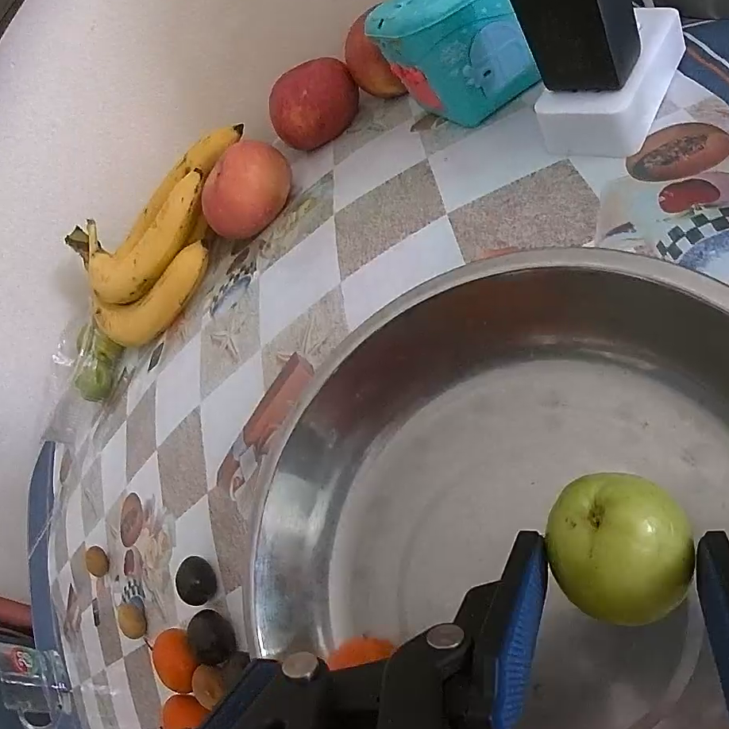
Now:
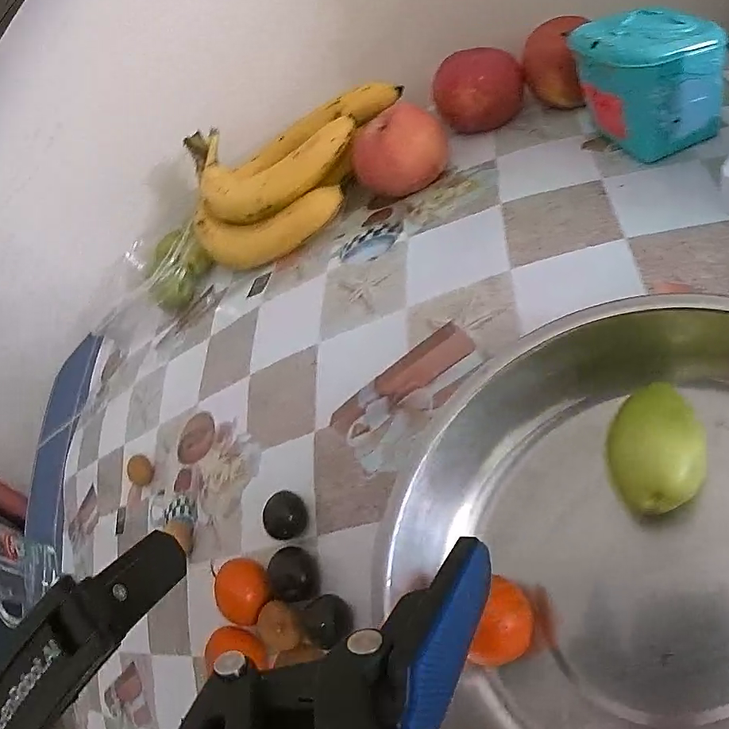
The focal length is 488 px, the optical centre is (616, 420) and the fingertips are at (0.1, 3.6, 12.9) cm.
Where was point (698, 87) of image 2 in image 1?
[501, 30]
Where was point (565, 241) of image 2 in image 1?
[389, 236]
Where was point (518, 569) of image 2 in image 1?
[382, 606]
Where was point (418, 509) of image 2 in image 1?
[274, 557]
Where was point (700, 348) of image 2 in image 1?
[516, 317]
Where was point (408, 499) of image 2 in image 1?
[257, 548]
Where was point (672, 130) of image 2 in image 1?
[486, 84]
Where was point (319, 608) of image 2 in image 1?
[231, 666]
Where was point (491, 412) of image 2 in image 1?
[323, 439]
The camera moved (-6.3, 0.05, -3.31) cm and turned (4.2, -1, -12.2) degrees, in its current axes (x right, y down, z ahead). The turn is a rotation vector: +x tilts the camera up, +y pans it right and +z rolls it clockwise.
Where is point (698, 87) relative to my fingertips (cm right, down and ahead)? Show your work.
Match in image 1: (501, 30)
Lens distortion: too large to triangulate
Estimated depth ≈ 24.1 cm
Right of the camera ≈ 4.9 cm
Down from the camera ≈ -20.1 cm
From the fingertips = (right, down, depth) - fingertips = (4.9, -20.1, 24.1) - (0.1, 3.6, 12.9) = (4.8, -23.7, 11.2) cm
Between the fingers? no
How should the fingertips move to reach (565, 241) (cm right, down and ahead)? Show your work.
Match in image 1: (389, 236)
Lens distortion: too large to triangulate
Estimated depth ≈ 26.1 cm
Right of the camera ≈ -2.8 cm
Down from the camera ≈ -10.1 cm
From the fingertips = (right, down, depth) - fingertips = (-2.8, -10.1, 26.1) - (0.1, 3.6, 12.9) = (-2.9, -13.7, 13.2) cm
Between the fingers? no
